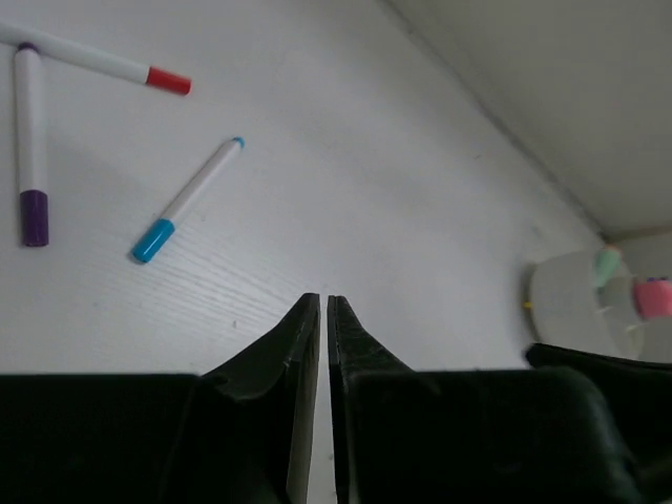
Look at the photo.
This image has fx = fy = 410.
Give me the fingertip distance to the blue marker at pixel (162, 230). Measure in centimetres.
Looks like 16.2 cm.
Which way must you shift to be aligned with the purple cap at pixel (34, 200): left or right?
Confirmed: left.
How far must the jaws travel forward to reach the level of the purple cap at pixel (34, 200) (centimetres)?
The purple cap at pixel (34, 200): 8.5 cm.
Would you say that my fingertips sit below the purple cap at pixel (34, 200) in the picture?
Yes.
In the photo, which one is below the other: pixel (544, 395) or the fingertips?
In the photo, pixel (544, 395) is below the fingertips.
